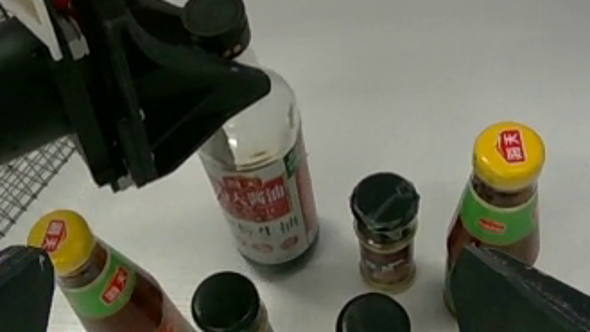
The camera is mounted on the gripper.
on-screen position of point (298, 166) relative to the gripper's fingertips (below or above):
above
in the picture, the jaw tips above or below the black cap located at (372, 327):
above
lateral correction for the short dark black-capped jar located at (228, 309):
left
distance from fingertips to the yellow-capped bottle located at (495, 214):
24.5 cm
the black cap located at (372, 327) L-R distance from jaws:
6.7 cm right
